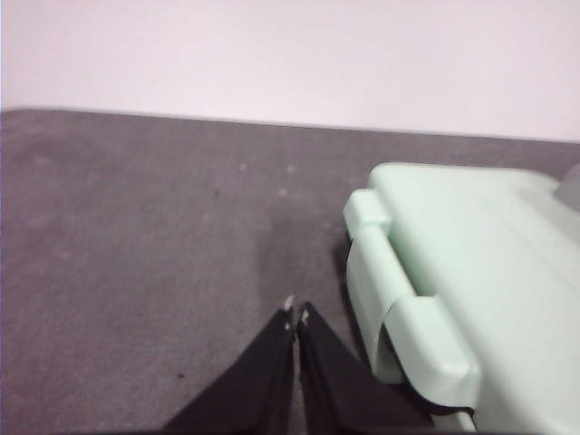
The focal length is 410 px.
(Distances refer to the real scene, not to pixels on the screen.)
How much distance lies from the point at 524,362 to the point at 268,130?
547 millimetres

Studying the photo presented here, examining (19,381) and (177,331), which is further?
(177,331)

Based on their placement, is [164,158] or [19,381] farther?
[164,158]

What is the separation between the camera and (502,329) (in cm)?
18.4

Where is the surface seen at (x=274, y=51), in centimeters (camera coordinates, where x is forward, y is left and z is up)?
(65.3, 3.6, 26.4)

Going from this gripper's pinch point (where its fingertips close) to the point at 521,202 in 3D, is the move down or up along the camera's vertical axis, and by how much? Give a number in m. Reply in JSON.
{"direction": "up", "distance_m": 0.038}

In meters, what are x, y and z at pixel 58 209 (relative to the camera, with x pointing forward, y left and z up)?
(0.393, 0.226, 0.008)

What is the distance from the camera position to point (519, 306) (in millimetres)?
198

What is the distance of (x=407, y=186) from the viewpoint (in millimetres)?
313

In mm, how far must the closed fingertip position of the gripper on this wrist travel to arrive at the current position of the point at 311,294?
194

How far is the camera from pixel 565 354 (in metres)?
0.173

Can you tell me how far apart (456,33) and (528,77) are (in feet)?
0.524

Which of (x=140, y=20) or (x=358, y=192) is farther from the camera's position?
(x=140, y=20)

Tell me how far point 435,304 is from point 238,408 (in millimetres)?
157

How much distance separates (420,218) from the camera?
27.0 centimetres

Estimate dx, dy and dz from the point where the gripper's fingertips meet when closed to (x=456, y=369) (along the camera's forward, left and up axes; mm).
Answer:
(40, -66, -36)

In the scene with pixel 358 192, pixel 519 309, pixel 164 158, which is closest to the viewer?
pixel 519 309

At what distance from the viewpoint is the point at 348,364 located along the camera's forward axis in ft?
0.276

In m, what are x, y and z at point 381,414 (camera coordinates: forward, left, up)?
(0.069, -0.014, -0.033)

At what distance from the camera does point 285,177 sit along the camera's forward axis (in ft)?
1.673

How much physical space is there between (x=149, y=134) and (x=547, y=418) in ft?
1.877

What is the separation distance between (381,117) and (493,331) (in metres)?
0.589

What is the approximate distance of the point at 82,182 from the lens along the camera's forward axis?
1.464 feet

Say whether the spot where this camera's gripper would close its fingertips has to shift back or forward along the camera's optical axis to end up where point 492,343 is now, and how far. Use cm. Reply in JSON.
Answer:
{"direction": "forward", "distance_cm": 4.4}

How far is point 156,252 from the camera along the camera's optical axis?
351 mm

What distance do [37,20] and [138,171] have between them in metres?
0.322

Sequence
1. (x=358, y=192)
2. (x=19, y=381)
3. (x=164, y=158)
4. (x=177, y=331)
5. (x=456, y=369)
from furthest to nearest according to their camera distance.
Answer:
(x=164, y=158), (x=358, y=192), (x=177, y=331), (x=19, y=381), (x=456, y=369)
